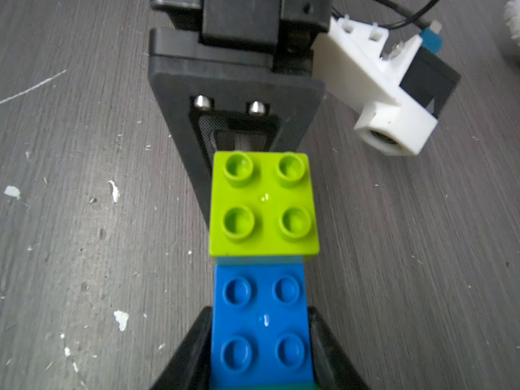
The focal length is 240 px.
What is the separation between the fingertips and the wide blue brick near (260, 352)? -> I'd put it at 24 millimeters.
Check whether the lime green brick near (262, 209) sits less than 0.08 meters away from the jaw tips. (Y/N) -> Y.
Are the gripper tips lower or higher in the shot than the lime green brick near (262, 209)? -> In the shot, the gripper tips appear lower than the lime green brick near (262, 209).
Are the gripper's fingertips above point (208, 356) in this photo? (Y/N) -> Y.
